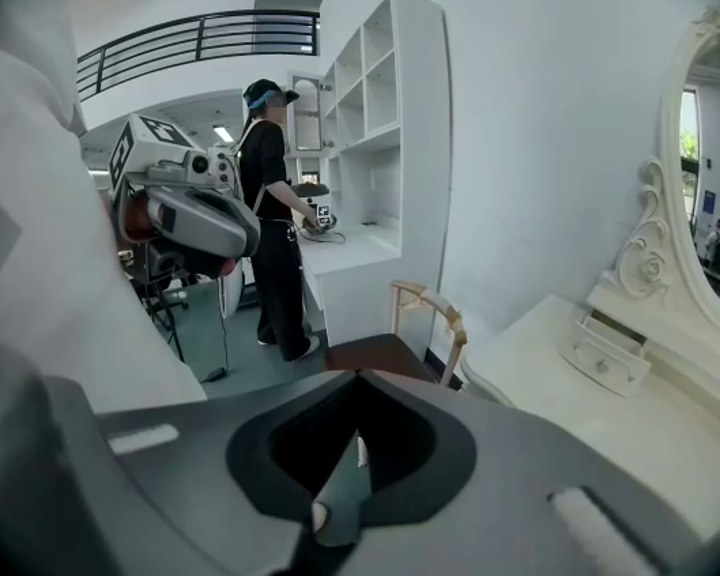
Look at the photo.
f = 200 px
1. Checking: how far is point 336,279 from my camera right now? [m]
0.780 m.
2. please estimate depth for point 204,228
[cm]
12.5 cm.
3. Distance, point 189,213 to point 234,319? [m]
1.941 m.
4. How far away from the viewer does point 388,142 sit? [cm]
91.4 cm.
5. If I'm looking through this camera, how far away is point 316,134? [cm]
131.7 cm.
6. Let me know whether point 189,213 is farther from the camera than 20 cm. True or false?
False.
